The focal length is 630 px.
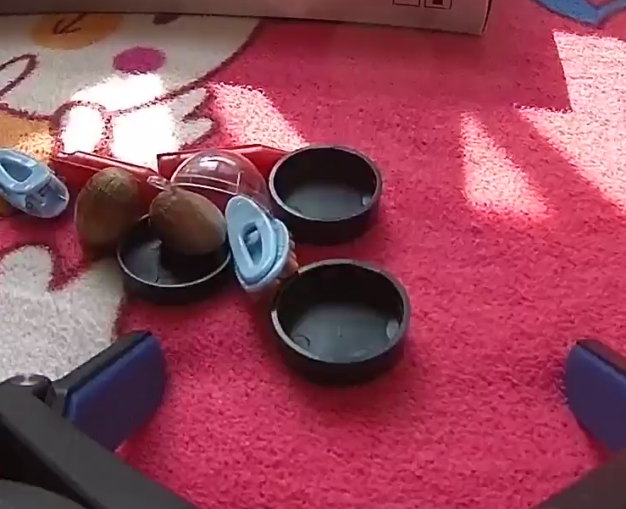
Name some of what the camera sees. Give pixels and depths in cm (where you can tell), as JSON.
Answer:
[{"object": "nut", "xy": [188, 224], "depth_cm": 17.6}, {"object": "clear dome", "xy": [218, 173]}]

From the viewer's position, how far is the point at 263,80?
0.804 feet

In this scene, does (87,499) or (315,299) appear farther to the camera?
(315,299)

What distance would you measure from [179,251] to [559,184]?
0.410 ft

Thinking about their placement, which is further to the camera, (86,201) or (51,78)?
(51,78)

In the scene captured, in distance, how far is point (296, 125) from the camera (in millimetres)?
226

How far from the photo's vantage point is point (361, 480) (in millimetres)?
134

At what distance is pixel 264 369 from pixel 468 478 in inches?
2.21

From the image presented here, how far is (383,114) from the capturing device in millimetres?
229

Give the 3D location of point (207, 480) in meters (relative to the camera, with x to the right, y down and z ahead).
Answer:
(-0.024, 0.051, 0.135)

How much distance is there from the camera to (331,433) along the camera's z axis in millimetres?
143

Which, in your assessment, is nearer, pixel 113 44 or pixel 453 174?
pixel 453 174

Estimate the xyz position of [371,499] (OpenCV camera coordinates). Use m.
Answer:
(0.012, 0.054, 0.130)

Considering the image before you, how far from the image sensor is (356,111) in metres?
0.231

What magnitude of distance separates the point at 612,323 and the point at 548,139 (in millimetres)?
84

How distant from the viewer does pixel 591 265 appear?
0.576 ft

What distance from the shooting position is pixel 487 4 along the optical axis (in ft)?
0.840

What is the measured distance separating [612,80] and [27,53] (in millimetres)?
267
